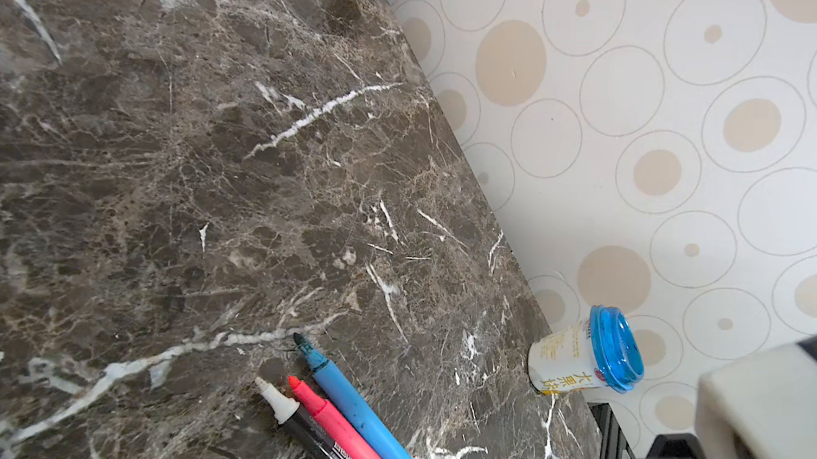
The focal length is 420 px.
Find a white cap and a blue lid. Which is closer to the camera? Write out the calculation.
White cap: at (285, 404), depth ≈ 23.3 cm
Blue lid: at (614, 347), depth ≈ 44.7 cm
Compare the depths: 23.3 < 44.7
Closer to the camera: white cap
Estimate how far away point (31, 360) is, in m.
0.167
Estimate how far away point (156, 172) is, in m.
0.234
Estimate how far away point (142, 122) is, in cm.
23.7
